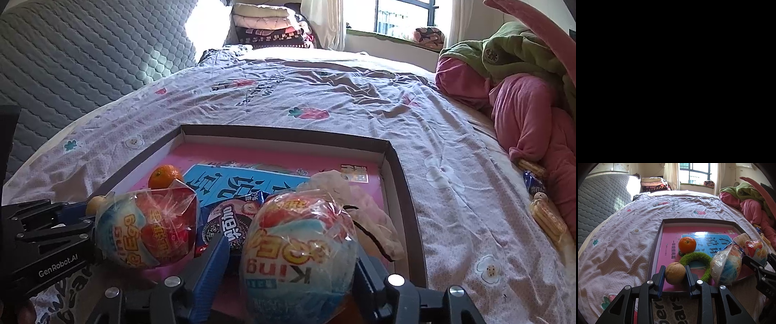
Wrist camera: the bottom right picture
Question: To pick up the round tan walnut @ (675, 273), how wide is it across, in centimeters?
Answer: It measures about 2.8 cm.

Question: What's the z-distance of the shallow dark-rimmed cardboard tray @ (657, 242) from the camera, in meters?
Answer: I'd say 0.179 m.

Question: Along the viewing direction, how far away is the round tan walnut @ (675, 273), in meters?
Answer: It's roughly 0.095 m from the lens.

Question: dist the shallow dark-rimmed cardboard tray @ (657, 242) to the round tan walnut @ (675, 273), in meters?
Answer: It comes to 0.105 m.

